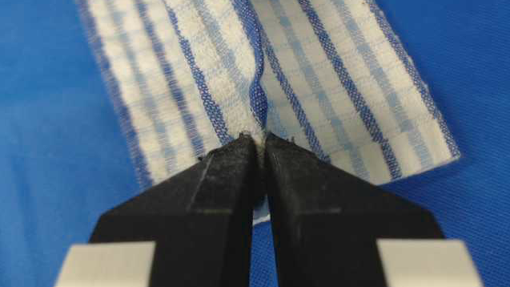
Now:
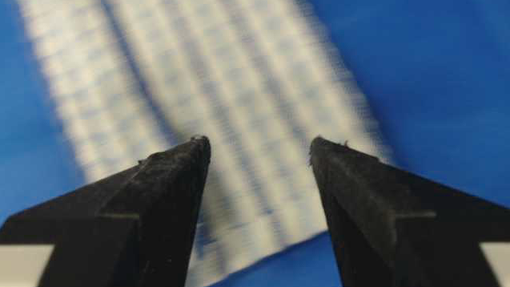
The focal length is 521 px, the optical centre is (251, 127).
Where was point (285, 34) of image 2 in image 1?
[349, 16]
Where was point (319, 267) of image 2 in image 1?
hidden
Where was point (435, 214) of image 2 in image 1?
on the gripper
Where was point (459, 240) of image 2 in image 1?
on the gripper
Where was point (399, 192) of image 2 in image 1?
on the gripper
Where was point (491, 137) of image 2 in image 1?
out of view
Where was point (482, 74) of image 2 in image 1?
out of view
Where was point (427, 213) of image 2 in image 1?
on the gripper
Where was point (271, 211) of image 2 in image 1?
hidden
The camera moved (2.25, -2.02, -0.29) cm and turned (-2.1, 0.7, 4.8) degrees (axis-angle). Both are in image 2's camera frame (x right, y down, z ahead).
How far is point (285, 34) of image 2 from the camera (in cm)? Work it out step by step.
Same point in image 1: (349, 16)
Lens distortion: small
With the camera's turn undone = (349, 16) rotated by (2.1, -0.7, -4.8) degrees = (333, -11)
Parallax in x = 333 - 285 = 48 px
Pixels from centre = 333 - 251 = 82 px
Depth = (focal length * move right - pixels from centre * move ahead) / parallax = (521 * 2.25 - 82 * (-0.29)) / 48 = (1172.25 - (-23.78)) / 48 = 1196.03 / 48 = 24.9 cm
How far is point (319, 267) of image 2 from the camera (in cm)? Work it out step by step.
Same point in image 1: hidden, so can't triangulate
Depth by eye ~ 21.9 cm
